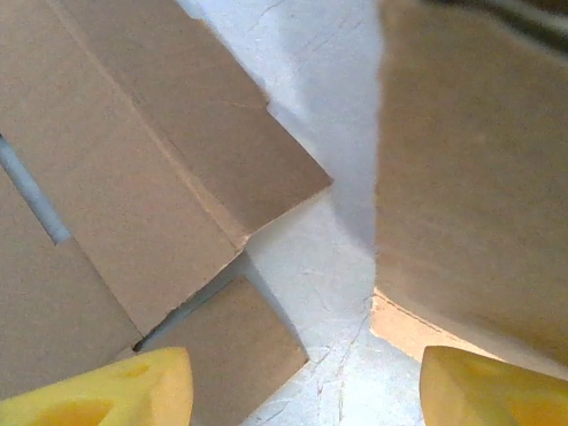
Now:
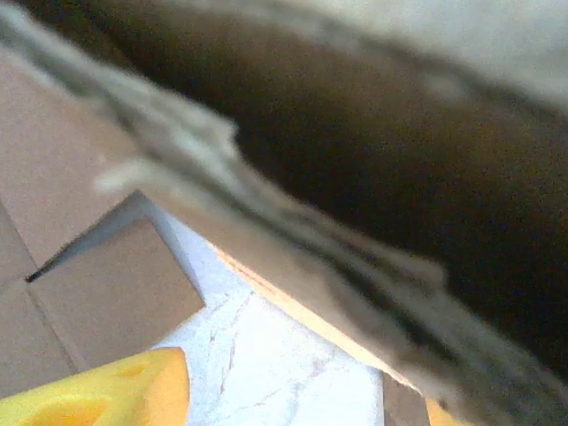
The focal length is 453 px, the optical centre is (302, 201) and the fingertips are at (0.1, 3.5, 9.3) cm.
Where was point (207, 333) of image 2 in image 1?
[314, 387]
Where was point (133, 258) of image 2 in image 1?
[236, 319]
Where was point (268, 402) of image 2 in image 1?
out of view
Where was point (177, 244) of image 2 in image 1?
[274, 299]
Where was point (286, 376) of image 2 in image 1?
[395, 422]
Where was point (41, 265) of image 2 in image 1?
[147, 334]
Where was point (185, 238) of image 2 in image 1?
[283, 293]
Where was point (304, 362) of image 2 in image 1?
[410, 406]
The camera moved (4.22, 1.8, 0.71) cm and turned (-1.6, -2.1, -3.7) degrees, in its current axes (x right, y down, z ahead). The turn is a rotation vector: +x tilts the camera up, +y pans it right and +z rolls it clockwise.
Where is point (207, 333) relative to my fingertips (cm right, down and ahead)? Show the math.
Match in image 1: (314, 387)
Lens distortion: small
Corrected for the turn = (314, 387) rotated by (1.6, 2.1, 3.7) degrees = (319, 374)
Parallax in x = 319 - 207 = 112 px
Pixels from centre = 319 - 302 = 17 px
Depth = (focal length * move right - pixels from centre * move ahead) / parallax = (453 * 4.22 - 17 * 0.71) / 112 = (1911.66 - 12.07) / 112 = 1899.59 / 112 = 17.0 cm
Right of the camera = (x - centre x) * depth / focal length = (207 - 302) * 17.0 / 453 = -3.6 cm
Down from the camera = (y - centre y) * depth / focal length = (333 - 201) * 17.0 / 453 = 5.0 cm
Offset = (right, down, depth) - fingertips = (-3.6, 5.0, 17.0) - (0.1, 3.5, 9.3) = (-3.7, 1.5, 7.7) cm
Between the fingers? no
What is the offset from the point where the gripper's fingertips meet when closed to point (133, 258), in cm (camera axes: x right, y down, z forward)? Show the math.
Match in image 1: (236, 319)
Lens distortion: small
Corrected for the turn = (236, 319) rotated by (1.6, 2.1, 3.7) degrees = (246, 301)
Parallax in x = 246 - 133 = 113 px
Pixels from centre = 246 - 302 = -56 px
Depth = (focal length * move right - pixels from centre * move ahead) / parallax = (453 * 4.22 - (-56) * 0.71) / 113 = (1911.66 - (-39.76)) / 113 = 1951.42 / 113 = 17.3 cm
Right of the camera = (x - centre x) * depth / focal length = (133 - 302) * 17.3 / 453 = -6.5 cm
Down from the camera = (y - centre y) * depth / focal length = (258 - 201) * 17.3 / 453 = 2.2 cm
Offset = (right, down, depth) - fingertips = (-6.5, 2.2, 17.3) - (0.1, 3.5, 9.3) = (-6.6, -1.3, 8.0) cm
Between the fingers? no
